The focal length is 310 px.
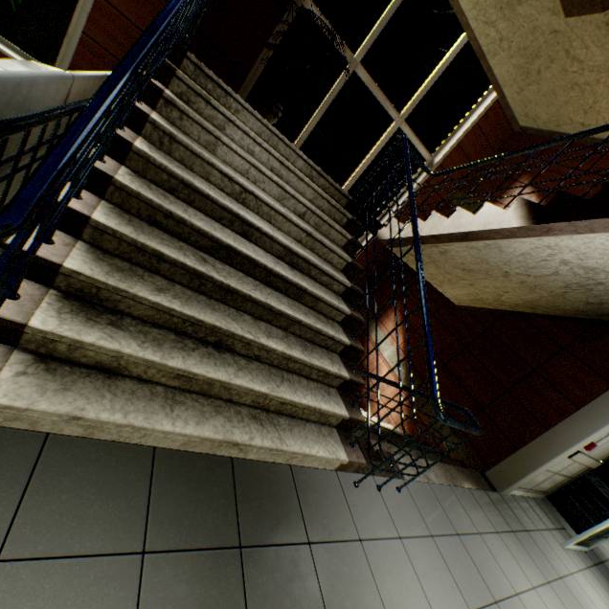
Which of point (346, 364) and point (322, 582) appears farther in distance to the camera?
point (346, 364)

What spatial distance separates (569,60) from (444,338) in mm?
4572

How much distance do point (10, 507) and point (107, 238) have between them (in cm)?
135

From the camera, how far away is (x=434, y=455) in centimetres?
444

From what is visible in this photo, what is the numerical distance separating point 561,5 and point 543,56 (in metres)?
0.89

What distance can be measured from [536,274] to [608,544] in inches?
260

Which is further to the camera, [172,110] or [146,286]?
[172,110]

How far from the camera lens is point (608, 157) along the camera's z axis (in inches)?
203

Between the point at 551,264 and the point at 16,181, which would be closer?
the point at 16,181

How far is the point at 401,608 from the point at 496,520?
2.59 meters

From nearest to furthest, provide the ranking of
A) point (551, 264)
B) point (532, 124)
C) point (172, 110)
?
point (172, 110)
point (551, 264)
point (532, 124)

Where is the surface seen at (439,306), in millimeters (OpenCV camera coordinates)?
(2827, 49, 6404)

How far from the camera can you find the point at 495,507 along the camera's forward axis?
402 centimetres

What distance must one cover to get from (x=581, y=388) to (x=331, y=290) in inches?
154

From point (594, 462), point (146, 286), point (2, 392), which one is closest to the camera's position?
point (2, 392)

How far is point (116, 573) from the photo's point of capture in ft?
4.07

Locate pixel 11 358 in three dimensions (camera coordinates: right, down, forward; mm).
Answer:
(-1358, 250, 1414)

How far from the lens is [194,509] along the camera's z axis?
5.29 ft

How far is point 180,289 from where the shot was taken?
2.09 meters

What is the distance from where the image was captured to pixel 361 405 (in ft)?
22.6

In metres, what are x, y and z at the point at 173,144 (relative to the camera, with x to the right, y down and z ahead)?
(-1.02, -1.25, 2.39)

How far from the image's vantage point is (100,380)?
1615 mm

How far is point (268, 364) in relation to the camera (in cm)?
243
